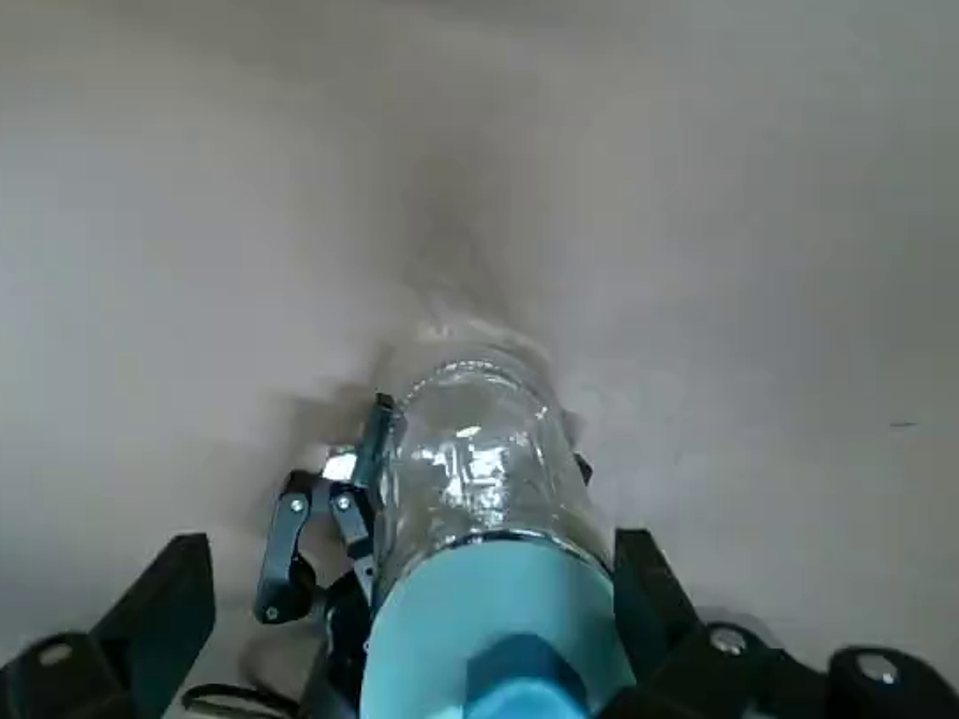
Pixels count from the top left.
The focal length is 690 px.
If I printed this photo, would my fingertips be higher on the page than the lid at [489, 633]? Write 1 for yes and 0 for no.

1

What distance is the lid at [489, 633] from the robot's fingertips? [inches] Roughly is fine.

1 inch

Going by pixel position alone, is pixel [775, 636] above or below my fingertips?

below

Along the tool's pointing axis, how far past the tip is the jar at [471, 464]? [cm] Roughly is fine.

4 centimeters

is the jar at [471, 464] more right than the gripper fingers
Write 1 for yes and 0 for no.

1

